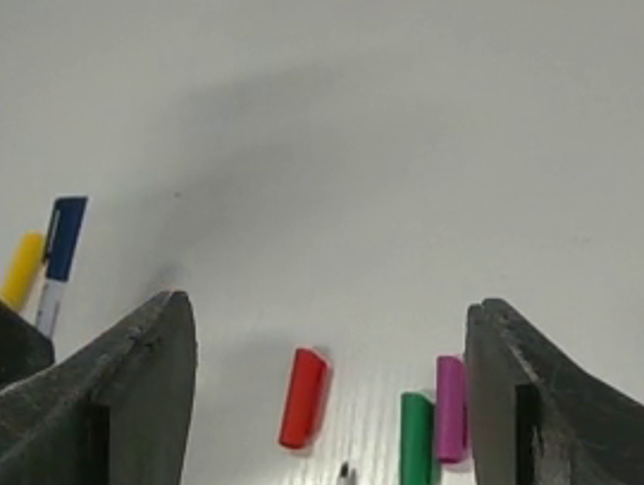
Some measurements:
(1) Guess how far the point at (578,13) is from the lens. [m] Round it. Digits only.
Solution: 0.45
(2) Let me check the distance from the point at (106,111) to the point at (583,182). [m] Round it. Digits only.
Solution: 0.29
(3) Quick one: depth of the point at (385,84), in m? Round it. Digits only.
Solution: 0.48
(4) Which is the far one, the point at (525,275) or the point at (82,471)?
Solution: point at (525,275)
